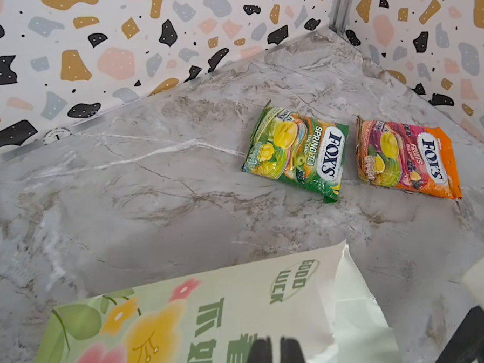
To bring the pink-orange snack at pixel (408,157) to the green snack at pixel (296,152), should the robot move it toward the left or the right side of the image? left
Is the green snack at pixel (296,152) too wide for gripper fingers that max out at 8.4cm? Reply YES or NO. YES
